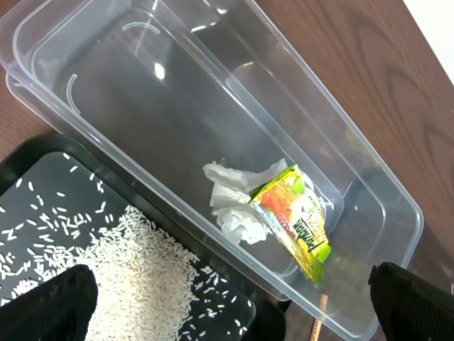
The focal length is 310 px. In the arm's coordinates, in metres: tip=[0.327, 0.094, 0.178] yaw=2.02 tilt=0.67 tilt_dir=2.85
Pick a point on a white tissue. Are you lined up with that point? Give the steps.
White tissue: pixel (238, 222)
Where the gripper would land if lowered straight down: (127, 214)
Offset right in the image: about 0.085 m
Offset up in the image: about -0.005 m
Image right, in the arm's axes = (cos(yaw), sin(yaw)) = (cos(2.02), sin(2.02)) = (-0.434, 0.901)
Image up, in the arm's axes = (-sin(yaw), cos(yaw)) = (-0.901, -0.434)
Move = offset right * image right + offset up * image up = 0.085 * (-0.434, 0.901) + (-0.005) * (-0.901, -0.434) = (-0.032, 0.079) m
New position = tip + move = (0.327, 0.094) + (-0.032, 0.079) = (0.295, 0.173) m
Distance to move = sqrt((-0.032)^2 + 0.079^2) = 0.085 m
Lined up (within 0.02 m)? 0.085 >= 0.02, so no
